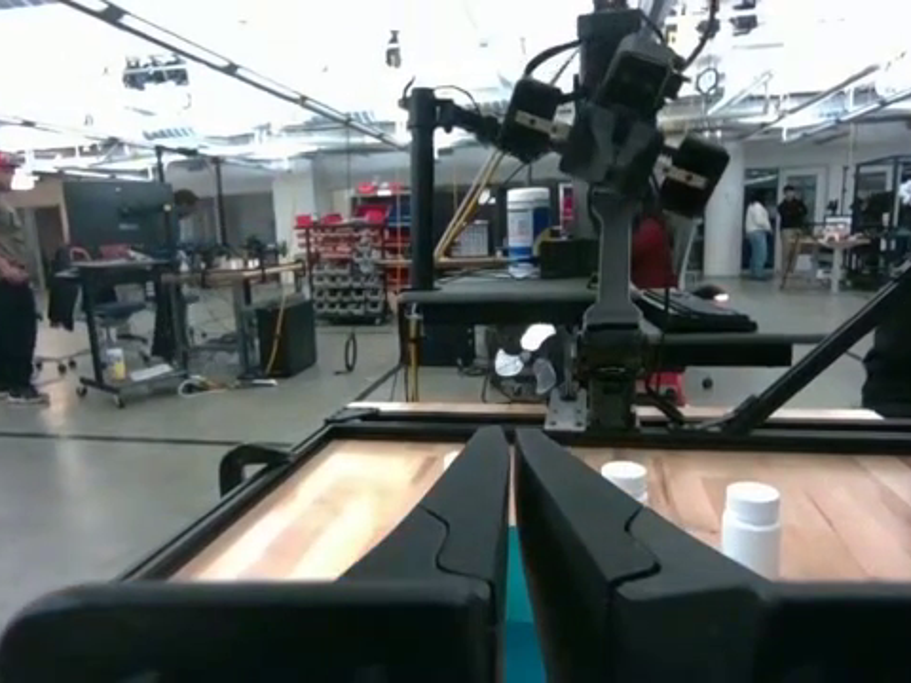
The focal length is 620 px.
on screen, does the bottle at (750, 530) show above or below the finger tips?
below
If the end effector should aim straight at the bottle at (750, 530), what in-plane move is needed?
0.20 m right and 0.22 m down
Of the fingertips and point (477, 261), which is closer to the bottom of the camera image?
the fingertips
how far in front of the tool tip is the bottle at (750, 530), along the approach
0.27 m
